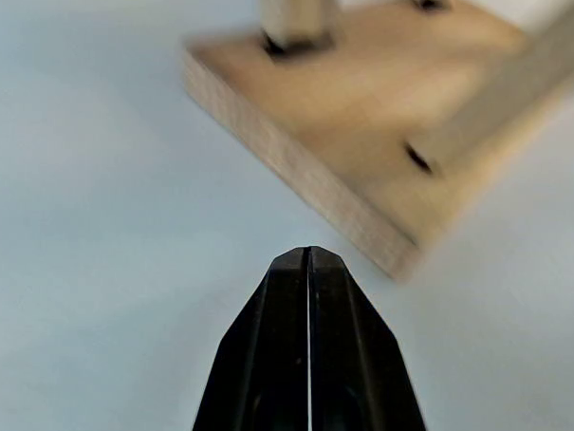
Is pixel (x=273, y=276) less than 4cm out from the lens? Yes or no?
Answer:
no
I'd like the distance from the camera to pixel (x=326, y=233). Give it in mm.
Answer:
approximately 138mm
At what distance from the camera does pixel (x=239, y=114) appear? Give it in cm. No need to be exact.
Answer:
approximately 16cm
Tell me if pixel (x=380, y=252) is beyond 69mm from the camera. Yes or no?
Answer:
yes
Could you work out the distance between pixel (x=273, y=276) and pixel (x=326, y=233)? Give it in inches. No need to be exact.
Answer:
approximately 3in
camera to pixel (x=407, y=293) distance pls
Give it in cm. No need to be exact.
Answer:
approximately 13cm
